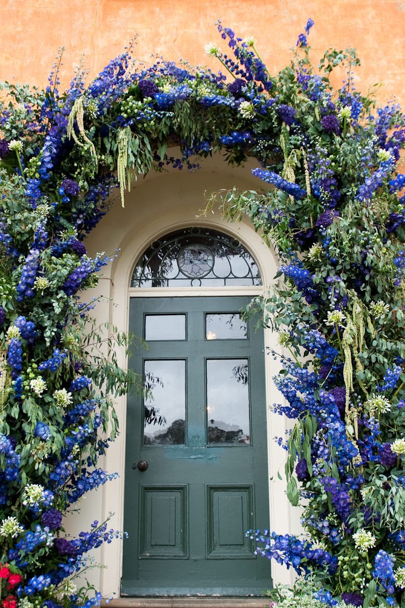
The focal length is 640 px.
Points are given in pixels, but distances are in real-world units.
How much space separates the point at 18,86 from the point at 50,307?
1.75 meters

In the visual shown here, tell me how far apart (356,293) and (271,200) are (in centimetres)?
73

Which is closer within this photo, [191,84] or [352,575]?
[352,575]

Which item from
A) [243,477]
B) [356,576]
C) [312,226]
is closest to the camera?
[356,576]

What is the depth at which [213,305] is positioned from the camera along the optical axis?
471cm

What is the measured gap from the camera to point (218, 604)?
392cm

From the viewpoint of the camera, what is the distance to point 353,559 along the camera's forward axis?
3181 millimetres

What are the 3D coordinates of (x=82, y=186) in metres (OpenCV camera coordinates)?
(-0.75, -0.74, 3.96)

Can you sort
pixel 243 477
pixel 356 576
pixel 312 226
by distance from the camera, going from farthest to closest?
pixel 243 477 → pixel 312 226 → pixel 356 576

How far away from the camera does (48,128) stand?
3.98 meters

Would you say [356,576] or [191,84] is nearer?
[356,576]

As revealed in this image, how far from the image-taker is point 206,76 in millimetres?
4004

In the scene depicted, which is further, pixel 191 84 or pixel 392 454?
pixel 191 84

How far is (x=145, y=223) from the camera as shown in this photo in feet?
15.8

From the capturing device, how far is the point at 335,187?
372 cm

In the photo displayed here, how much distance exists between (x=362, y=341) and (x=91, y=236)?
7.17ft

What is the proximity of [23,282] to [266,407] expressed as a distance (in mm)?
1901

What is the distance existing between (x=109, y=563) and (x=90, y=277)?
6.00 feet

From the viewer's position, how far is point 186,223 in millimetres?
4861

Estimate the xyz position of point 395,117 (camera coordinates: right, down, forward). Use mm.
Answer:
(1220, -1182, 4021)

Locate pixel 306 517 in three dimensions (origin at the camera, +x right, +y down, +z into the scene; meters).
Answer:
(0.53, 1.10, 3.41)

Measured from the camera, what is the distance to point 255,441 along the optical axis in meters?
4.44

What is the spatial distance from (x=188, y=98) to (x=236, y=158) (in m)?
0.51
